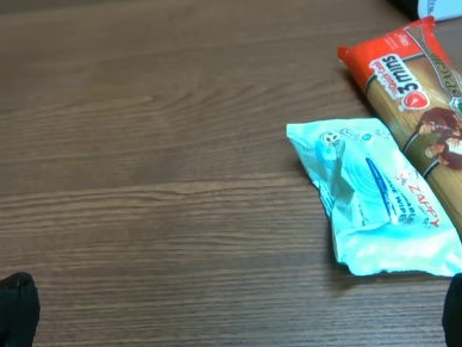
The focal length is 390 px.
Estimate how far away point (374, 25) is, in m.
0.456
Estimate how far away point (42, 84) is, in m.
0.439
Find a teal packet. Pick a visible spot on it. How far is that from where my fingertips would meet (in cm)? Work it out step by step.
Where the fingertips would meet: pixel (230, 295), depth ≈ 9.5 cm
Teal packet: pixel (394, 233), depth ≈ 23.4 cm
Ahead = object depth − fingertip depth = 23.4 − 9.5 = 13.9 cm
Right of the fingertips ≈ 9.9 cm
Down from the fingertips ≈ 1.1 cm
Straight-line distance = √(ahead² + right² + down²) = √(13.9² + 9.9² + 1.1²) = 17.1 cm
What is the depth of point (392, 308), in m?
0.225
